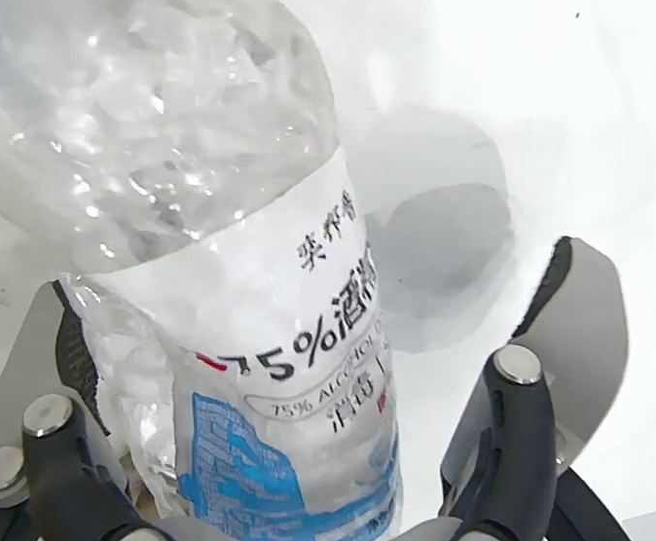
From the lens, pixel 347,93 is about 11 cm away.
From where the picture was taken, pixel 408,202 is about 12 cm away.
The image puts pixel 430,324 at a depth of 15 cm.
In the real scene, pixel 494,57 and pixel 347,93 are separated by 3 cm, point to point.
